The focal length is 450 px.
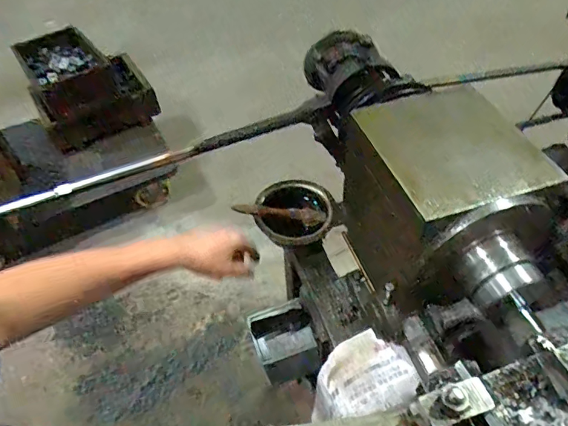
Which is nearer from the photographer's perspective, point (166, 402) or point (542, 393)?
point (542, 393)

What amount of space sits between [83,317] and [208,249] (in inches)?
41.79

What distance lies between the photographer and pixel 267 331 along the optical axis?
698mm

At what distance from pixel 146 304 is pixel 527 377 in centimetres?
129.2

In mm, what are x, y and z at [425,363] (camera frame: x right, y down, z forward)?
(162, 172, 508)

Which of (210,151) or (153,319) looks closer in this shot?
(210,151)

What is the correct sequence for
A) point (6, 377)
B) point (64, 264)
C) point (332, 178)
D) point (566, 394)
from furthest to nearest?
1. point (6, 377)
2. point (332, 178)
3. point (64, 264)
4. point (566, 394)

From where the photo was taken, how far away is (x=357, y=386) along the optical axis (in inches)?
23.39

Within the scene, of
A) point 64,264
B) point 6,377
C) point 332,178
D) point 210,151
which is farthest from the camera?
point 6,377

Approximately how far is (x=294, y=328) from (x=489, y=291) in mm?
361

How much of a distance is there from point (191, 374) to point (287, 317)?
776 millimetres

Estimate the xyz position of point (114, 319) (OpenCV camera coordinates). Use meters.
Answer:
(-0.534, 0.334, 1.418)

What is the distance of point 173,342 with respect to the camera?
1381 millimetres

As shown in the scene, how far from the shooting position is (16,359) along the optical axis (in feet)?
4.409

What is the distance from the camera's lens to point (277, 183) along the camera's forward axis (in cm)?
73.6

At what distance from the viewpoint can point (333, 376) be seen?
2.083 feet

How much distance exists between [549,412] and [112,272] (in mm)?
442

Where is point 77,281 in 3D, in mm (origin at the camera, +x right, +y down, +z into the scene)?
(-219, 72, 479)

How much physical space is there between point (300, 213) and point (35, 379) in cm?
107.2

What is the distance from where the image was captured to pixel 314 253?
0.721 m

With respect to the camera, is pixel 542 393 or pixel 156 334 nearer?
pixel 542 393

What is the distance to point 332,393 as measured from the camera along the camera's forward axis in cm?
63.7

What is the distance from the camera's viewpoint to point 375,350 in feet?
1.974
